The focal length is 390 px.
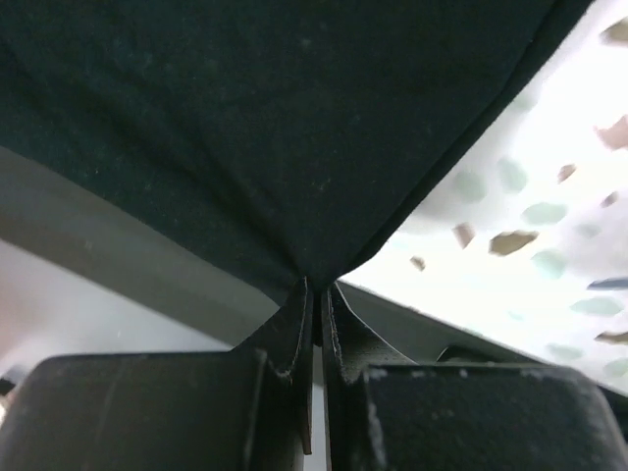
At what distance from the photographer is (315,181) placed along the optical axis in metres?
0.152

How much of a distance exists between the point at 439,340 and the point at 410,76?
14.7 centimetres

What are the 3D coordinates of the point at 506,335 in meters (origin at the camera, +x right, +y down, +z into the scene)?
(0.098, 0.049, 0.203)

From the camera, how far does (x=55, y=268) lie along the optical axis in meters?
0.328

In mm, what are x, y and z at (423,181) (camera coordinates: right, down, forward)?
(40, -24, 153)

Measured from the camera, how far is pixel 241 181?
0.519 feet

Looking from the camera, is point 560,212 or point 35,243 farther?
point 35,243

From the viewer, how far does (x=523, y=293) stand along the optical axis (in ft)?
0.604

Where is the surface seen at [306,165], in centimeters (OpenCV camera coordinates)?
(-0.6, -3.0, 15.3)

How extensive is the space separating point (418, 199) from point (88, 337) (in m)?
0.387

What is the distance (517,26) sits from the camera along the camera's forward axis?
11.9cm

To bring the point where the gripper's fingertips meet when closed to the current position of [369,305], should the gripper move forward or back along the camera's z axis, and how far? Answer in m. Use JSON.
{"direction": "forward", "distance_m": 0.074}

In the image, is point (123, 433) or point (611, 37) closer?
point (123, 433)

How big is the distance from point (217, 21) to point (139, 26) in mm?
34

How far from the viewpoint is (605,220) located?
0.490 feet

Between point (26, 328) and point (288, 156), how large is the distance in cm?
47.0

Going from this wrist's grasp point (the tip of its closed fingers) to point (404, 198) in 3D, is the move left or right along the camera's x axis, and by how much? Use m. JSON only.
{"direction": "right", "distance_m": 0.035}

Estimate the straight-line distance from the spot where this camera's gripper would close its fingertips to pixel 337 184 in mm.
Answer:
41

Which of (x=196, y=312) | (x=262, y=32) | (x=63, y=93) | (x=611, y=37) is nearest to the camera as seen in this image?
(x=611, y=37)

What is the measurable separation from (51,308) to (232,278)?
26.1cm

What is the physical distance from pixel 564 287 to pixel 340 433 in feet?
0.519

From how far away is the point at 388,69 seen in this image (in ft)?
0.453

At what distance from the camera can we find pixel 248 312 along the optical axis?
0.266 meters

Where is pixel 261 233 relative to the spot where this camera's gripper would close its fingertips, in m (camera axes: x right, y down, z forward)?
(-0.023, -0.021, 0.006)

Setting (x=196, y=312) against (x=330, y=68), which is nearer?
(x=330, y=68)

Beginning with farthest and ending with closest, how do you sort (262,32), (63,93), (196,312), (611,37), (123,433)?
(196,312)
(63,93)
(262,32)
(611,37)
(123,433)

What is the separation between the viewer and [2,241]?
1.102 feet
